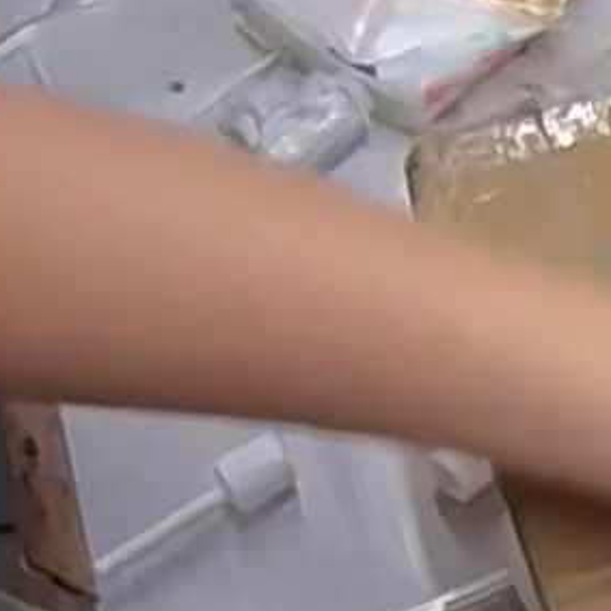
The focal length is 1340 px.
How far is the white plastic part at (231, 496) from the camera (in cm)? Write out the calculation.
Edges: (96, 579), (287, 453)
Real size ≈ 7.0 cm
Size in the image = √((287 - 96)² + (579 - 453)²) = 229 px
Distance from the camera = focal length × real size / size in the image = 1340 × 7.0 / 229 = 41.0 cm
